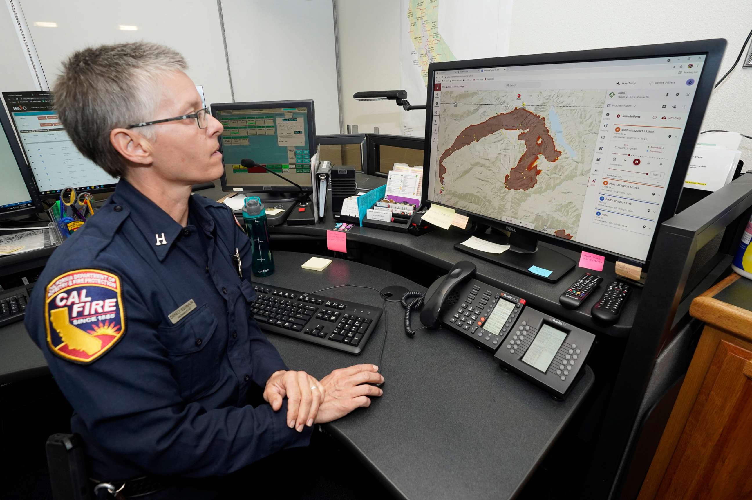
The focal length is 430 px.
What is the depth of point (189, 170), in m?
0.83
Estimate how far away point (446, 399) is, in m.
0.79
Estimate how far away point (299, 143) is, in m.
1.51
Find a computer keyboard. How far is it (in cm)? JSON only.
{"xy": [315, 318], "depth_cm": 99.5}
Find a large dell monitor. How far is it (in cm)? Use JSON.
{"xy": [568, 147], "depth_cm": 88.2}
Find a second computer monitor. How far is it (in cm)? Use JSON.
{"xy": [267, 145], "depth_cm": 151.6}
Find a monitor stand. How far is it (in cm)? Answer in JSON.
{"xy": [523, 255], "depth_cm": 105.3}
